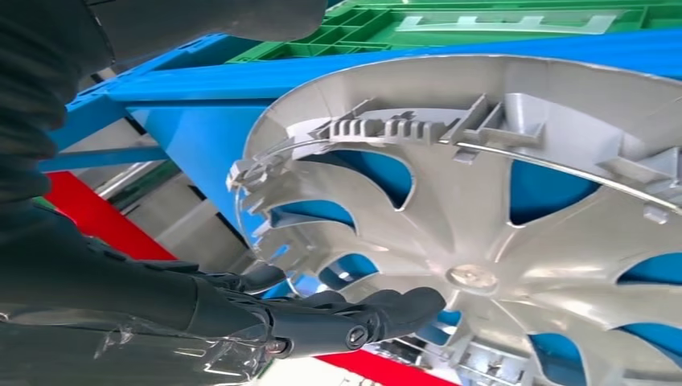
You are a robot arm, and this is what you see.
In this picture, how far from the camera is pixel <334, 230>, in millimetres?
Around 318 millimetres

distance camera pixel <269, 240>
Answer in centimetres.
Around 32.1 centimetres

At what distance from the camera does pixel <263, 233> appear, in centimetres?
Around 31.3 centimetres

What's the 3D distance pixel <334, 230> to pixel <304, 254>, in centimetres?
Around 5.1 centimetres

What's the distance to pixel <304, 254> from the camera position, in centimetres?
Around 35.0 centimetres

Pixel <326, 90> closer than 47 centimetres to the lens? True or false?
True

